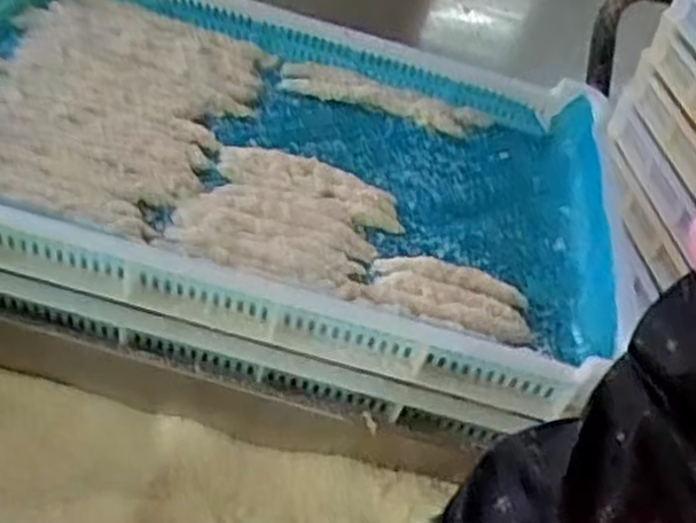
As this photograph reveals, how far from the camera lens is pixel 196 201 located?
621mm

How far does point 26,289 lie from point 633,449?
1.283 ft

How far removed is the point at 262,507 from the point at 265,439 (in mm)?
46

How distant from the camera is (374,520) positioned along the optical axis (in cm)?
56.6

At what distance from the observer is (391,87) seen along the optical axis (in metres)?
0.81

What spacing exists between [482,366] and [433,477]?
0.10m

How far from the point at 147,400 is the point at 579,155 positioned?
1.474ft

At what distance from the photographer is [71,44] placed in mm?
740

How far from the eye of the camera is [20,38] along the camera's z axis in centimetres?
72.0

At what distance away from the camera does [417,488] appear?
58.6 centimetres

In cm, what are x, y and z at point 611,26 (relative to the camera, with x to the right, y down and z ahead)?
(39.6, -35.2, 130.3)

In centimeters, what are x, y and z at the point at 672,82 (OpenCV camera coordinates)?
(41.0, -22.7, 109.9)

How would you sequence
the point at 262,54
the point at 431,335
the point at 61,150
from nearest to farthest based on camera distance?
1. the point at 431,335
2. the point at 61,150
3. the point at 262,54

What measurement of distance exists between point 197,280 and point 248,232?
74 millimetres

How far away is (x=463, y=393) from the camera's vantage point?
56.6 cm

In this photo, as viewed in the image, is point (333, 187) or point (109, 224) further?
point (333, 187)

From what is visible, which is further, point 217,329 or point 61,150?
point 61,150

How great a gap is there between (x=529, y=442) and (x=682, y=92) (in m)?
0.82

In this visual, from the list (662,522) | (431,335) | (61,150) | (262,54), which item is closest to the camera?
(662,522)

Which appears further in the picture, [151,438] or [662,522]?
[151,438]

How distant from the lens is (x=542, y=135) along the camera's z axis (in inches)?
32.52

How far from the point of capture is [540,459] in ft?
1.29

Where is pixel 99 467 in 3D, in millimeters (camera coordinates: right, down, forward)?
(-170, 140, 574)
